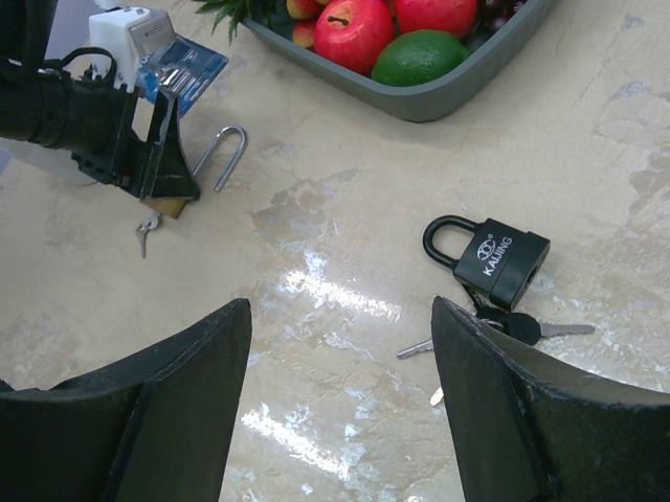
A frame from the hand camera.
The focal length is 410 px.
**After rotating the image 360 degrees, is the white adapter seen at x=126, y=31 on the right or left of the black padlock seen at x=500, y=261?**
Left.

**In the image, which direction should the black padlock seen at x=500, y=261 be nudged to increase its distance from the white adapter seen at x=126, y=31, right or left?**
Right.

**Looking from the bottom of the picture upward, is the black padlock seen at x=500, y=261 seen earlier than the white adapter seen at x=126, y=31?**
Yes.

